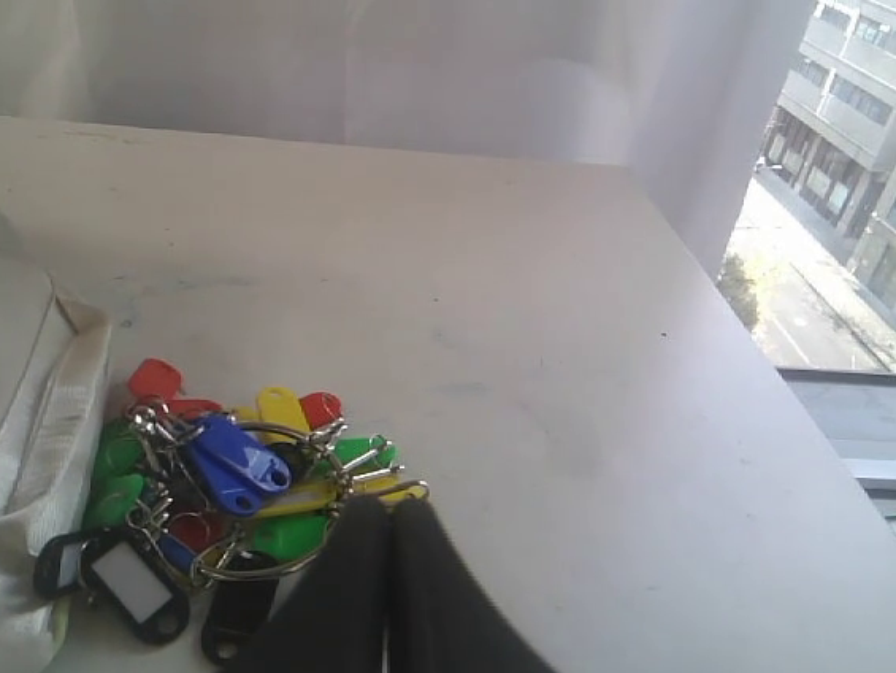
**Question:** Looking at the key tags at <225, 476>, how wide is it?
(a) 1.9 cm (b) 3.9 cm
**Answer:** (b) 3.9 cm

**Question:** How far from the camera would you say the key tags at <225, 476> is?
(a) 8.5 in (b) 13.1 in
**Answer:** (b) 13.1 in

